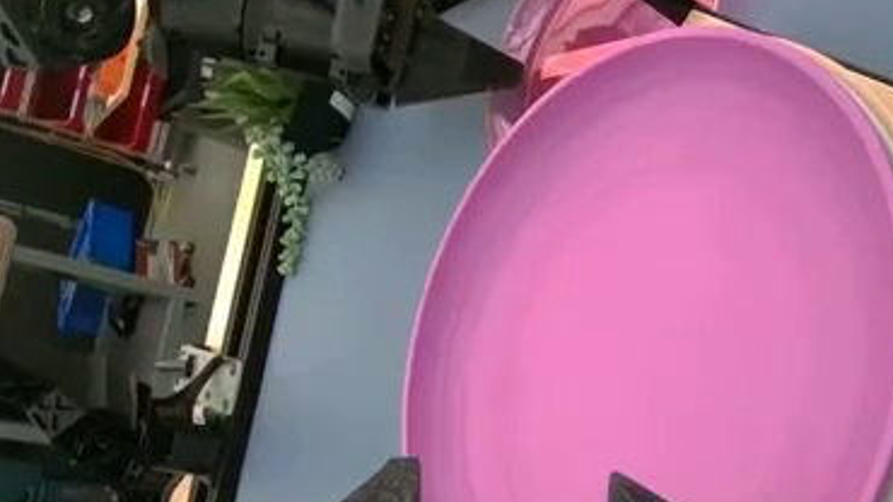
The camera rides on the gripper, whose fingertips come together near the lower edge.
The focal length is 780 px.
How far laterally do the gripper fingers have to travel to be aligned with the pink plate at (669, 322)? I need it in centimetres. Count right as positive. Answer: 6.4
How far away along the pointing direction is the pink plate at (669, 322) from the gripper fingertips? I need it in centimetres. Answer: 13.2
